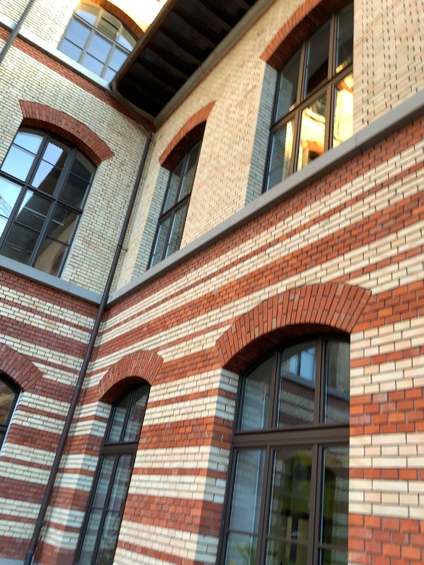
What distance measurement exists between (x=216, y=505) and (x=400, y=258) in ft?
9.25

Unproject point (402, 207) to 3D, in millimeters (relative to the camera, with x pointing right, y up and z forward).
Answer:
(1536, 557, 3777)

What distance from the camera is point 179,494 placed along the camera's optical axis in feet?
15.4

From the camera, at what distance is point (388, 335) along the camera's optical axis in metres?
3.42

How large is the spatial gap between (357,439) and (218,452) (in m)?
1.77

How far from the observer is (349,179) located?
14.9ft

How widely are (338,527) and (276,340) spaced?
168 cm

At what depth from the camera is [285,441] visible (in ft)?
13.6

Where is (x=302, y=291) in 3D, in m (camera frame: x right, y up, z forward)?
(0.87, -0.14, 4.45)

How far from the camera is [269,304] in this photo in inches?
189

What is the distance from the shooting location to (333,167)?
4.81m

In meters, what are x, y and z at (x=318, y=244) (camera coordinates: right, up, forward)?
(1.03, 0.31, 4.54)

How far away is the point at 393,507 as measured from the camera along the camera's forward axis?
2857 millimetres

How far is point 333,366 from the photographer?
4137 millimetres

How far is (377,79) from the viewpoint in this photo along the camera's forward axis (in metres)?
4.57

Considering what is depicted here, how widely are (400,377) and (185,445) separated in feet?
8.42
